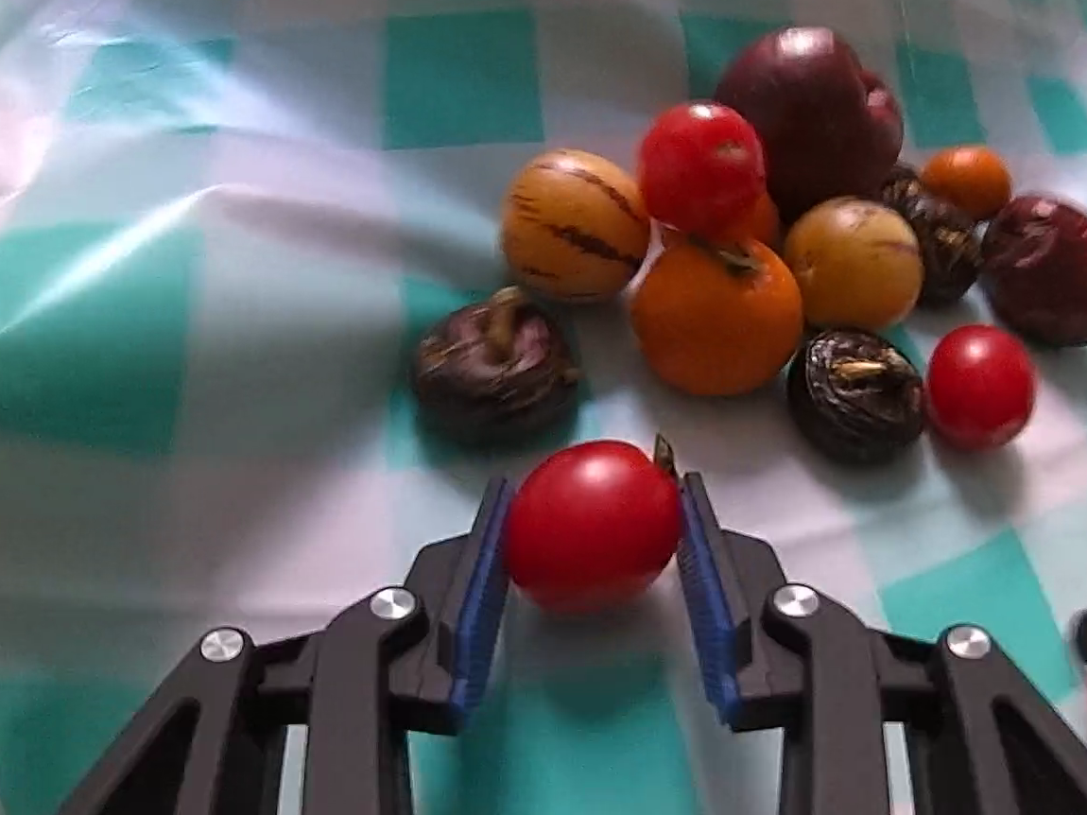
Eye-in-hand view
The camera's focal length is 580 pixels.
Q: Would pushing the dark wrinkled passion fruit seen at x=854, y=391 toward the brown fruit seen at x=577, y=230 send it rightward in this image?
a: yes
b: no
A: b
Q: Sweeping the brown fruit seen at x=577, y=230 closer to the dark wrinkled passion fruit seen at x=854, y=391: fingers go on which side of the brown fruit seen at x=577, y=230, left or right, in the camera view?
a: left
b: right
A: a
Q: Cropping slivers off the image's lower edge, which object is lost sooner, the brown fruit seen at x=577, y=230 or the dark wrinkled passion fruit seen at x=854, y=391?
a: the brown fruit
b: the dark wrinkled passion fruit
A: b
